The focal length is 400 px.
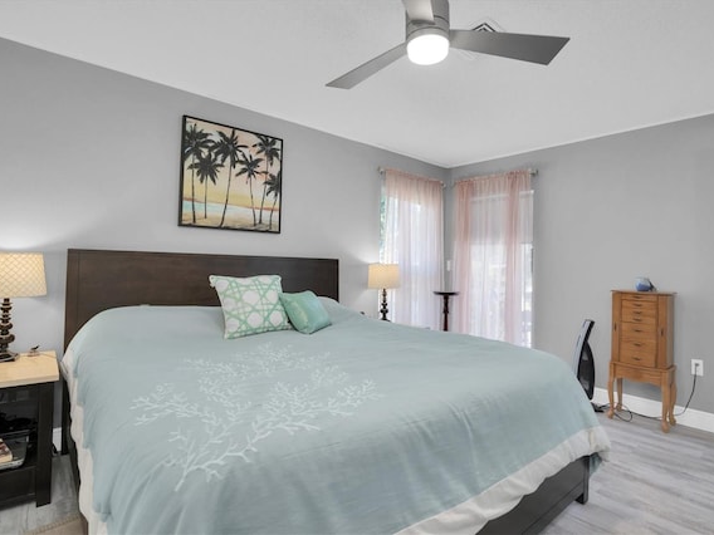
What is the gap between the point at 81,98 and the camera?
2.61 meters

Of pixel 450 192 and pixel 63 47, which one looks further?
pixel 450 192

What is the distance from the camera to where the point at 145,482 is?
912 mm

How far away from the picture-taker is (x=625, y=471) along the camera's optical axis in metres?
2.38

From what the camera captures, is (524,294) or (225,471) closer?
(225,471)

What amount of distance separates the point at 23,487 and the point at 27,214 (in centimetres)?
150

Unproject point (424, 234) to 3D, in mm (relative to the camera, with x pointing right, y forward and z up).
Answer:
(787, 4663, 387)

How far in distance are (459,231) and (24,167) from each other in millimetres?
3912

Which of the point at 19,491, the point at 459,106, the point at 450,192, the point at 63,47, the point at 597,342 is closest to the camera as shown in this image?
the point at 19,491

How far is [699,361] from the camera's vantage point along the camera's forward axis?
3.13m

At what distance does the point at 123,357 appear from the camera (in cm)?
177

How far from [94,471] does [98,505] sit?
0.15m

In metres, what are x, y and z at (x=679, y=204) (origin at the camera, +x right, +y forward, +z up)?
(2.67, 3.26, 0.53)

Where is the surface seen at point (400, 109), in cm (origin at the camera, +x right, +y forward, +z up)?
(35, 323, 127)

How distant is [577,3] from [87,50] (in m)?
2.74

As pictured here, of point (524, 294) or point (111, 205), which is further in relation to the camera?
point (524, 294)

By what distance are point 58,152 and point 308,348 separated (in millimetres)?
2000

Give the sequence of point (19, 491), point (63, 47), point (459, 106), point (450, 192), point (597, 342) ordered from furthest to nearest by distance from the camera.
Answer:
point (450, 192), point (597, 342), point (459, 106), point (63, 47), point (19, 491)

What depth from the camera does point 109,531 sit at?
990mm

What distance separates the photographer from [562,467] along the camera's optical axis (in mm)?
1643

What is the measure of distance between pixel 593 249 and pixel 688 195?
2.70ft

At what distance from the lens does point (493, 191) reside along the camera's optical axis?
4442 millimetres

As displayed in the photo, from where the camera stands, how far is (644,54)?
7.50ft
